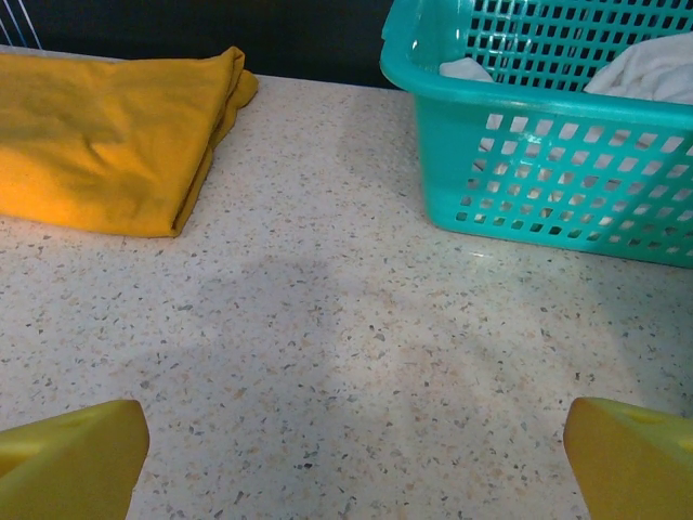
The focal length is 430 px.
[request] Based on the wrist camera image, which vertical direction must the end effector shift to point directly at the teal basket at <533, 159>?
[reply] up
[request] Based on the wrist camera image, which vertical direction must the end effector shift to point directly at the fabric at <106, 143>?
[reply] up
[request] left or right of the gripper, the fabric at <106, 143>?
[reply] left
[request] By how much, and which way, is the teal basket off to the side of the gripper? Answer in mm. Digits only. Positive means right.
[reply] 85
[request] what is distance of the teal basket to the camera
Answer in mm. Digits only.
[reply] 199
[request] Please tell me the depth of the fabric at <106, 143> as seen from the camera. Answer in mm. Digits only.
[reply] 281
